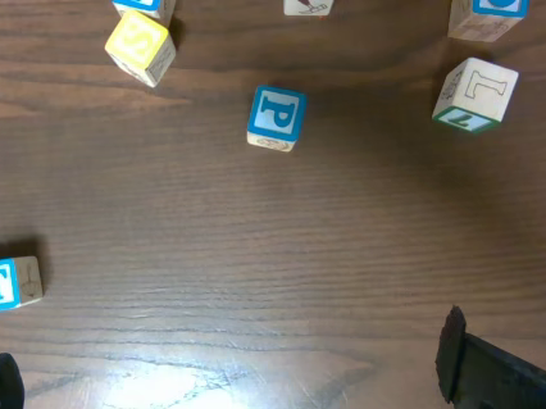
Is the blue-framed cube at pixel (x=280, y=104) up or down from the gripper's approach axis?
up
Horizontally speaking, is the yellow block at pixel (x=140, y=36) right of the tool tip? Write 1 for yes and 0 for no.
0
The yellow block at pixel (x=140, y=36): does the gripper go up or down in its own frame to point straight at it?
up
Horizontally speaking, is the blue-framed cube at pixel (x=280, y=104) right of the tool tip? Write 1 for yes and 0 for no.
1
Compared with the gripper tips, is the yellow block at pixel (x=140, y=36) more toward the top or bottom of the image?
top
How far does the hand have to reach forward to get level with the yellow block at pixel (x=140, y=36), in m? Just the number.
0.205
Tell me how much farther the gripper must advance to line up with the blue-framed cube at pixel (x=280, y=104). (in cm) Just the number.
18.3
